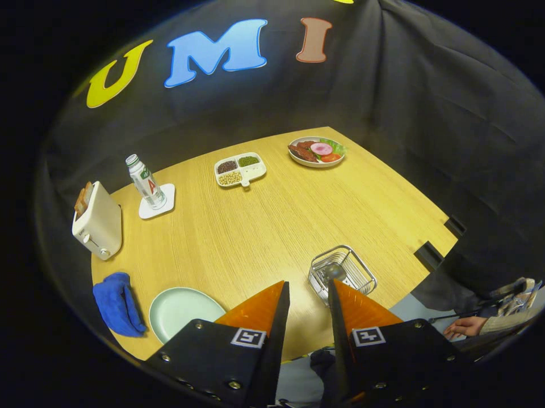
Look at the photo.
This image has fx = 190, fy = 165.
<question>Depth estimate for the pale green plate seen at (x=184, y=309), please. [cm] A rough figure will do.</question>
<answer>27</answer>
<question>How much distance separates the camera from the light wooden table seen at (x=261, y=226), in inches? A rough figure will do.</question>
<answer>17</answer>
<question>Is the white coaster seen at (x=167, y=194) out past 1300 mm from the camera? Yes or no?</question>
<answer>No.</answer>
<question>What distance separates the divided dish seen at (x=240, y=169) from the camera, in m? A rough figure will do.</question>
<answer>0.60</answer>
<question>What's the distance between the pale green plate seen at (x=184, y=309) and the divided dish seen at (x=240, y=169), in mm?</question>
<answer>484</answer>
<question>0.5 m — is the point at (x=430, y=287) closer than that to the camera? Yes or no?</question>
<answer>No.</answer>
